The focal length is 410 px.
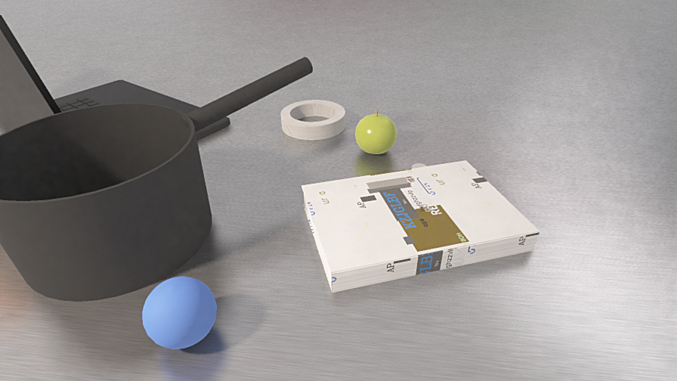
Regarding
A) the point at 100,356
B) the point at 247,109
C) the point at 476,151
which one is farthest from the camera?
the point at 247,109

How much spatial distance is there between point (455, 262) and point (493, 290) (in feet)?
0.14

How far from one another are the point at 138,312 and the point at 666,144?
0.74m

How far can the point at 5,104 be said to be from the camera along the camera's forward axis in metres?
0.60

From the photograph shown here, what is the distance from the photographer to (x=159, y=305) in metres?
0.31

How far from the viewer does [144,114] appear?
48.7 cm

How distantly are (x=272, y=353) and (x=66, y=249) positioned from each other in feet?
0.64

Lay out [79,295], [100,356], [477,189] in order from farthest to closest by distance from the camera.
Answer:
[477,189] > [79,295] > [100,356]

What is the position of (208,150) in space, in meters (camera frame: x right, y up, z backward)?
(-0.196, 0.060, -0.625)

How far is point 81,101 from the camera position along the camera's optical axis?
2.498ft

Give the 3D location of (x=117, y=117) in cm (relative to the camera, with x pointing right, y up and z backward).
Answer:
(-26.1, 8.6, -48.9)

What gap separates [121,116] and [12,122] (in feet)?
0.96

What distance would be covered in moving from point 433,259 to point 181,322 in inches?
9.10

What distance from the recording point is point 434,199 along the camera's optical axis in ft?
1.54

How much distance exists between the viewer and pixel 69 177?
49.0 cm

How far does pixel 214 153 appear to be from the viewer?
619 millimetres

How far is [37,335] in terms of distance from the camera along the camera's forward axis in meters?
0.35

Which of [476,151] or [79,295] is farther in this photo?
[476,151]

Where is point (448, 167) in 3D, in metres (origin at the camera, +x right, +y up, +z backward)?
(0.140, 0.029, -0.527)

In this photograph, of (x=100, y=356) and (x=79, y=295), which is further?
(x=79, y=295)

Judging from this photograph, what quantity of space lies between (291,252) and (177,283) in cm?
13.5

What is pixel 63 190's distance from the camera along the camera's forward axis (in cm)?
48.9
